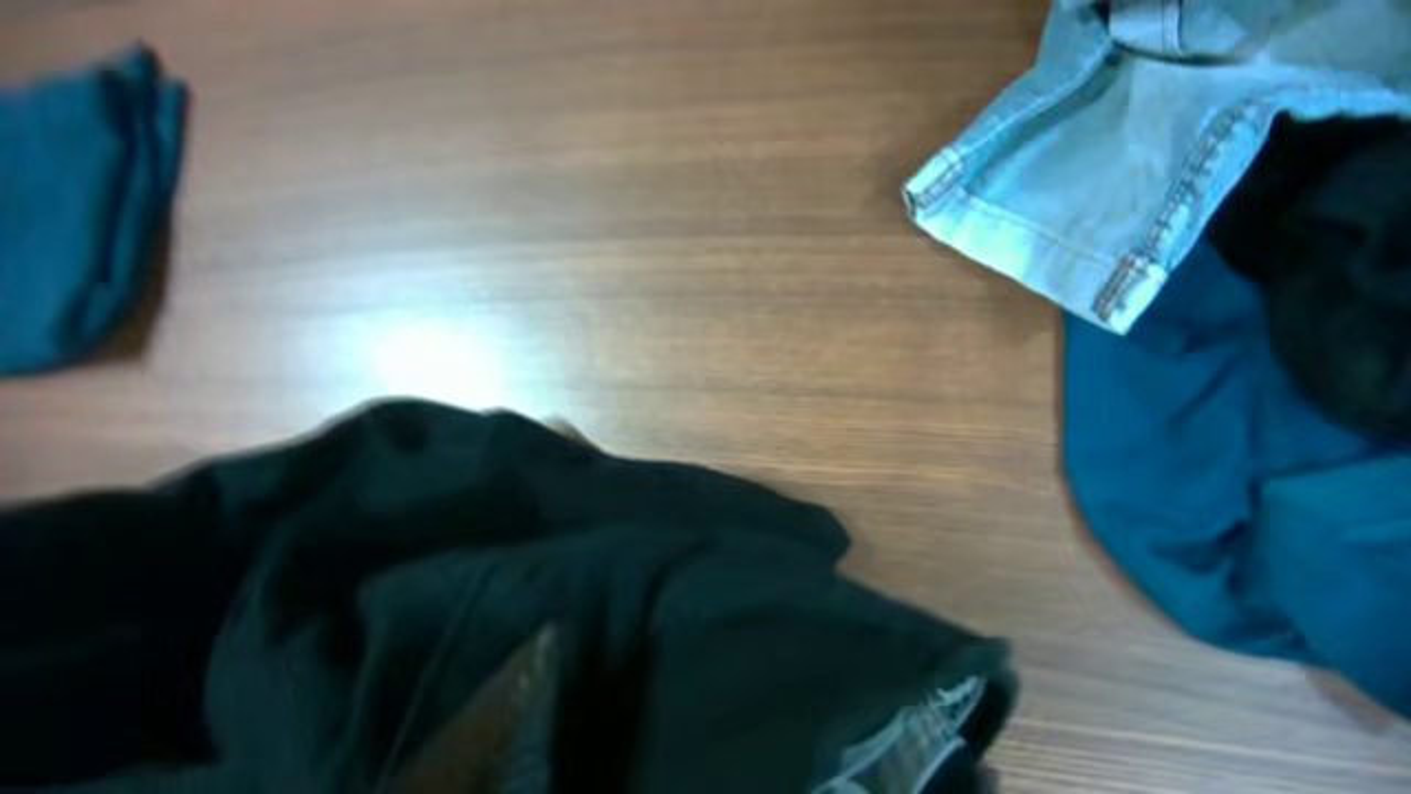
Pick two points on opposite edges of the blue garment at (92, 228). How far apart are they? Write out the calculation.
Physical size ≈ 21.8 cm
Edge pixels: (92, 69), (92, 349)
Size in pixels = 349 − 69 = 280 px
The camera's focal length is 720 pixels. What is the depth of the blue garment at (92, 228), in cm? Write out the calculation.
Depth = focal length × physical size ÷ size in pixels = 720 × 21.8 ÷ 280 = 56.1 cm
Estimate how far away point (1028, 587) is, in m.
0.386
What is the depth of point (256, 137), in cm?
55.9
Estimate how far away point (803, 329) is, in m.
0.436
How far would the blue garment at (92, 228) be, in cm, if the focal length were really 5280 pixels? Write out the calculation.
Depth = focal length × physical size ÷ size in pixels = 5280 × 21.8 ÷ 280 = 411.1 cm
